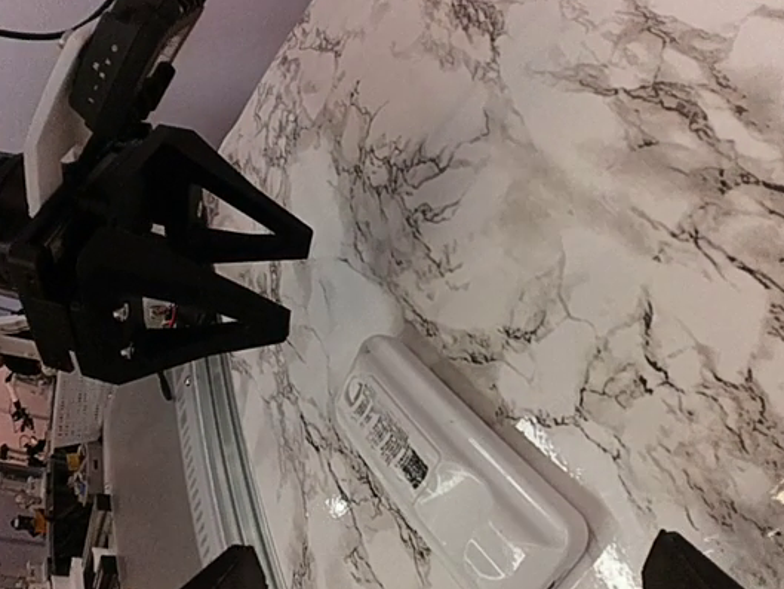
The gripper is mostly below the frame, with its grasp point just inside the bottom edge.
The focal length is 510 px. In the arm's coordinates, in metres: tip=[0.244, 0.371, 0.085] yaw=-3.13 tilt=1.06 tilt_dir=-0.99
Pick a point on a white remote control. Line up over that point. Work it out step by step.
White remote control: pixel (507, 534)
Spot straight below the gripper: (613, 539)
Error right in the picture ~ -0.026 m
Error up in the picture ~ 0.004 m
Picture right, in the arm's axes = (cos(yaw), sin(yaw)) = (cos(-3.13), sin(-3.13)) = (-1.000, -0.012)
Picture up, in the arm's axes = (-sin(yaw), cos(yaw)) = (0.012, -1.000)
Move = error right * picture right + error up * picture up = -0.026 * (-1.000, -0.012) + 0.004 * (0.012, -1.000) = (0.026, -0.004) m
Target = tip + move = (0.244, 0.371) + (0.026, -0.004) = (0.270, 0.367) m
Distance to move = sqrt(0.026**2 + (-0.004)**2) = 0.026 m
Lined up to begin with (within 0.02 m)? 0.026 >= 0.02, so no
